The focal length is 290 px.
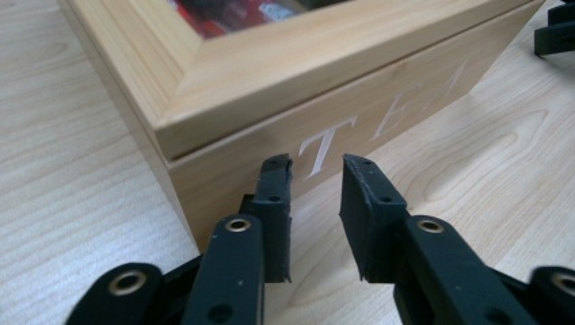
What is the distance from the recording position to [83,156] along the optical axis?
15.6 centimetres

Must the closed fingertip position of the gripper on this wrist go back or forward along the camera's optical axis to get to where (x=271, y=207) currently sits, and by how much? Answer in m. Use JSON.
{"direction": "back", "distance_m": 0.040}

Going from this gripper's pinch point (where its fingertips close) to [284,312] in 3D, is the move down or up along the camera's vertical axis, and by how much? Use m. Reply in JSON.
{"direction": "down", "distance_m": 0.058}

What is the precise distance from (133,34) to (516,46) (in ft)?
1.115

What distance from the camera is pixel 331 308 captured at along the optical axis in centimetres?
12.9

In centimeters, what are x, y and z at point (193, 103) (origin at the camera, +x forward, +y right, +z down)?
(6.8, -2.2, -1.4)

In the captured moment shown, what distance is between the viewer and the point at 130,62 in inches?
2.87

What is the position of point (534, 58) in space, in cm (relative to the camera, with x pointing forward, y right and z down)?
(27.3, 23.4, -9.7)

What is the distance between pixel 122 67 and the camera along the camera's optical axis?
2.82 inches

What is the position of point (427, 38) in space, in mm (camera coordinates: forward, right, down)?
(115, 56, -49)

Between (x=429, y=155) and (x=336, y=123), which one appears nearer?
(x=336, y=123)

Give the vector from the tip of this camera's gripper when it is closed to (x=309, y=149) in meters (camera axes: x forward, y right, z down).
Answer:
(0.009, -0.001, -0.012)

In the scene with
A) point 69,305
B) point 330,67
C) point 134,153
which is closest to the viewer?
point 330,67

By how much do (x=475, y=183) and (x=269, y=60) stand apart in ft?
0.530

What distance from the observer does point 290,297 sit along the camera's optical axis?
0.423 feet

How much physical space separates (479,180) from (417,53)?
0.107 m

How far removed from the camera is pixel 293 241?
0.472ft

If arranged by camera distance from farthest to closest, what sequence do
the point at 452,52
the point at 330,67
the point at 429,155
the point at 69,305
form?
the point at 429,155 → the point at 452,52 → the point at 69,305 → the point at 330,67

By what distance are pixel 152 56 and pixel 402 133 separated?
0.165 m

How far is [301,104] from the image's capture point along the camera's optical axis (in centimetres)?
9.4

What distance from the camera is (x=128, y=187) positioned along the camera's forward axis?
0.150 meters

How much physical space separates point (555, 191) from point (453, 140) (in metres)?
0.067

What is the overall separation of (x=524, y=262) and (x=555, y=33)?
0.222 metres

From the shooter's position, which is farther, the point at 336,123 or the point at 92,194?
the point at 92,194

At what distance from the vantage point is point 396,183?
0.567 feet

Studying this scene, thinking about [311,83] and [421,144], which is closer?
[311,83]

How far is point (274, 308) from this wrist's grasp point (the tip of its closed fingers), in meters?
0.060
